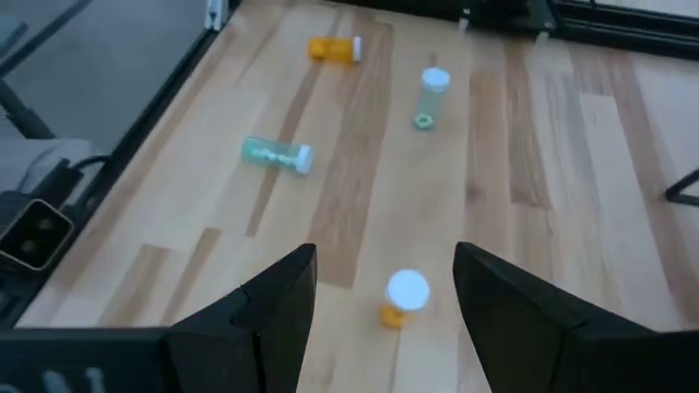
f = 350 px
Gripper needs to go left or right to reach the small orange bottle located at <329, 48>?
Left
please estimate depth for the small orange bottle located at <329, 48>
422 mm
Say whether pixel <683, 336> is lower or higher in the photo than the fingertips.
Lower
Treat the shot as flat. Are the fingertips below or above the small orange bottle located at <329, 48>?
Below
